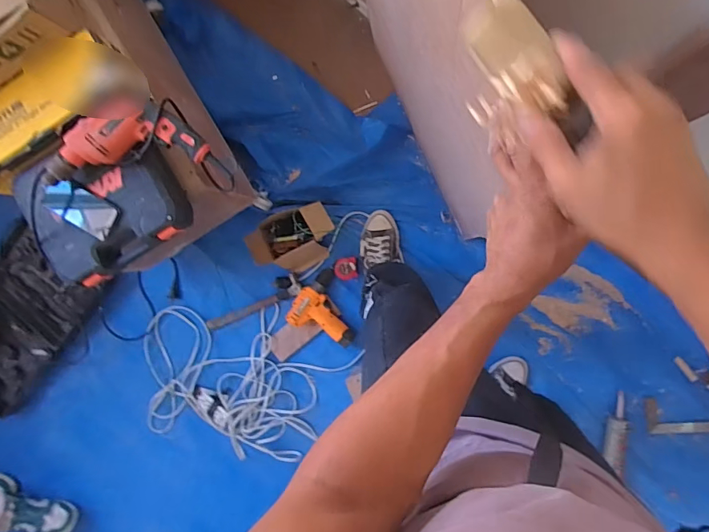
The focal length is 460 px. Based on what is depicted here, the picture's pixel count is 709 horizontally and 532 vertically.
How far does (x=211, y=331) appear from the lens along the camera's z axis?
1.380 metres

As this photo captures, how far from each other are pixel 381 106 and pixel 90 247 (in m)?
0.795

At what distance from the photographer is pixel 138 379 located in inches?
57.55

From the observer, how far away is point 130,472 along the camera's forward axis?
4.889 ft

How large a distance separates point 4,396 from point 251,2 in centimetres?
136.6

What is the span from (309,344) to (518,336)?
1.950 feet

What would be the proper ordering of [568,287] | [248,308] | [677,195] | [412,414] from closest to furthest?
[677,195], [412,414], [568,287], [248,308]

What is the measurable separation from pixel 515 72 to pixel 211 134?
1.007 metres

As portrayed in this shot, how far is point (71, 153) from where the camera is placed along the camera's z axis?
830mm

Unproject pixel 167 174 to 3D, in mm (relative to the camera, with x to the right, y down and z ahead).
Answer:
(-362, -178, 914)

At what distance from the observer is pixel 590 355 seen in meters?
1.245

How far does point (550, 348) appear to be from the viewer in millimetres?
1265

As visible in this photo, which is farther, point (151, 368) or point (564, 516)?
point (151, 368)

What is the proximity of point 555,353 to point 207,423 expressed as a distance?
103.1cm

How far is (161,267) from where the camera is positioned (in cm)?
139.6

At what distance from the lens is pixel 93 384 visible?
143.4cm

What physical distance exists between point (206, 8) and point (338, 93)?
1.436 feet

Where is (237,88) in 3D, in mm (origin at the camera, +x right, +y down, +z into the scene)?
(-317, -484, 1275)

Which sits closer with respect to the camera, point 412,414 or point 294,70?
point 412,414

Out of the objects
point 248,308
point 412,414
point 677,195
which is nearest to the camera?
point 677,195

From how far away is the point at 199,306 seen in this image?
4.555 ft

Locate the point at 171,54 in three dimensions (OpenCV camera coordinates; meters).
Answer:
(-0.477, -0.553, 1.231)

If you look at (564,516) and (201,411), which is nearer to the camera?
(564,516)
